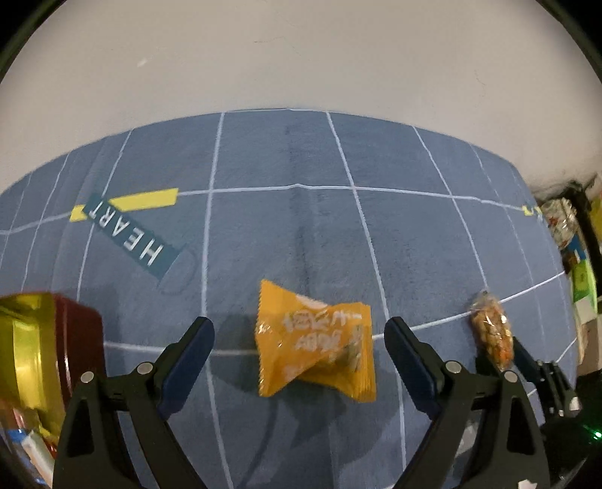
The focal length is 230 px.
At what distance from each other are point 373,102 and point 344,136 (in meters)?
0.08

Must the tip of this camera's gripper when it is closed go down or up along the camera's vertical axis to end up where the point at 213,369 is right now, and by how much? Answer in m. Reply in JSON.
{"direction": "down", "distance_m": 0.036}

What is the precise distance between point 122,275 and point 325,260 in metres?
0.15

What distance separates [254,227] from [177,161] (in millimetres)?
110

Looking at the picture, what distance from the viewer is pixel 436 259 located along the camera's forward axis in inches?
6.96

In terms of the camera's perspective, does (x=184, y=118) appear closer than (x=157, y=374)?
No

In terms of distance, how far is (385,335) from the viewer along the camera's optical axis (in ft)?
0.34

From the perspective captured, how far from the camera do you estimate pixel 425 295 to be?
162 mm

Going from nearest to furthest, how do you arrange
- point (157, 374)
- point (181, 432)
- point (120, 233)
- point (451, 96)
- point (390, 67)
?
point (157, 374)
point (181, 432)
point (120, 233)
point (390, 67)
point (451, 96)

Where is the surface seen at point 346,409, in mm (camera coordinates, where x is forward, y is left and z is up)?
(123, -30, -98)

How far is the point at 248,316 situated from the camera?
14.2 centimetres

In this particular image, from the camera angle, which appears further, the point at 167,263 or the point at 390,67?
the point at 390,67

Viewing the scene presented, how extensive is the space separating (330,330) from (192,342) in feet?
0.23

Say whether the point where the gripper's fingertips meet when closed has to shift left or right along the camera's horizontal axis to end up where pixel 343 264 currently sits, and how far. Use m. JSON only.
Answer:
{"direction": "right", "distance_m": 0.031}

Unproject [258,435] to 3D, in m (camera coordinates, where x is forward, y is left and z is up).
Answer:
(0.110, 0.026, -0.111)

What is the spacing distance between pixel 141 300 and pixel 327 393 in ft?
0.46

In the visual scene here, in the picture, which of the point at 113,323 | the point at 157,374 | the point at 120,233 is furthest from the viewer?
the point at 120,233

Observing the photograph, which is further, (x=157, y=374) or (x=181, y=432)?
(x=181, y=432)

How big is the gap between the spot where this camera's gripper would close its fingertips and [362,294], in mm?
52

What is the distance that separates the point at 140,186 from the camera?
17.2cm

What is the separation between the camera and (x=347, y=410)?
0.402 ft

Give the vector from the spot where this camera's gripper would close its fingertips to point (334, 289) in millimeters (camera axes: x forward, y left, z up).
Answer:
(25, -23, 12)

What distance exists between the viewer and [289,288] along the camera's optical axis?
0.15 m

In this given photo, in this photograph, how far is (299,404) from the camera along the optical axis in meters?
0.12

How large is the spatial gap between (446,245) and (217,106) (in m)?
0.28

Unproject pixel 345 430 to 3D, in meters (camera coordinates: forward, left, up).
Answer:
(0.117, -0.030, -0.113)

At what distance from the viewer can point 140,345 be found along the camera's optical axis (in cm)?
12.2
